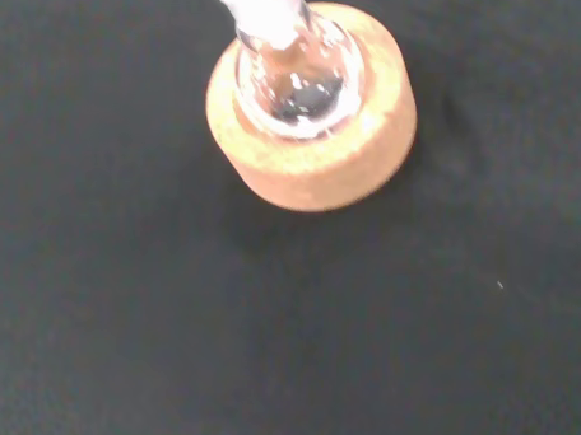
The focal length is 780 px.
Q: Using depth, how far is the spot at pixel (273, 388) from the spot at pixel (354, 102)? Report lengths in cm.
A: about 10.8cm
Q: The spot at pixel (142, 160) and the spot at pixel (368, 83): distance? Report lengths in cm.
A: about 11.2cm
Q: Quick one: the spot at pixel (358, 234) nearer the lens than the spot at pixel (142, 160)?
A: yep
Q: what is distance of the spot at pixel (175, 80) to the camera
Report lengths in cm.
A: about 35.9cm
Q: Please tell me the depth of the spot at pixel (354, 102) as seen from the camera. Report lengths in cm.
A: about 28.5cm
Q: What distance is there between the spot at pixel (175, 80) and the spot at pixel (337, 242)? Report lengths in cm.
A: about 11.8cm
